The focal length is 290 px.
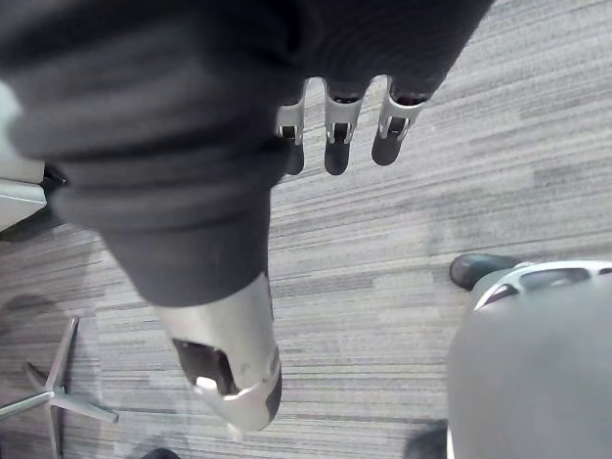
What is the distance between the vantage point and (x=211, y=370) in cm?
7.4

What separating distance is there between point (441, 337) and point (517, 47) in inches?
20.36

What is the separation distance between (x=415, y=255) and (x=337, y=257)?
0.145 metres

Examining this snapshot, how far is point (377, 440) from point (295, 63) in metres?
0.645

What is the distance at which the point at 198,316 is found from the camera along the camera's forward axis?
2.60 inches

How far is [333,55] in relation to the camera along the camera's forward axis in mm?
59

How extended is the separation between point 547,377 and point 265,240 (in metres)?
0.194

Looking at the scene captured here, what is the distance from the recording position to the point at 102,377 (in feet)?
2.654

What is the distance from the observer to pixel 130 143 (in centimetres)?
4.6

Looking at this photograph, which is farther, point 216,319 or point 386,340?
point 386,340

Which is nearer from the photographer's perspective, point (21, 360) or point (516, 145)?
point (516, 145)

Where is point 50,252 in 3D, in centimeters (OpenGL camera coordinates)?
(-88.7, -7.8, -98.6)

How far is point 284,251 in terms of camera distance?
63.7cm

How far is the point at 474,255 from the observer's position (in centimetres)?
50.0

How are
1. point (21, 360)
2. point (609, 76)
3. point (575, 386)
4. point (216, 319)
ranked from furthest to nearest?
point (21, 360), point (609, 76), point (575, 386), point (216, 319)

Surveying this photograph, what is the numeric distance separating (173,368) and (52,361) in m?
0.534

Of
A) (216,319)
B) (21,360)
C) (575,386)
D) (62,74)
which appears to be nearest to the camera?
(62,74)

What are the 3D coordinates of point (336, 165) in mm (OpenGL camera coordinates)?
(19, 41, -188)

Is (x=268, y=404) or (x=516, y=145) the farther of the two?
(x=516, y=145)

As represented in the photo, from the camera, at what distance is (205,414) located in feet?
2.177

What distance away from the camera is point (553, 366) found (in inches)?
6.60

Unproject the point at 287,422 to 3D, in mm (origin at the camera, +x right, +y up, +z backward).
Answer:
(-38, -399, -591)

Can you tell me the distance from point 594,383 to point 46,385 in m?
1.184
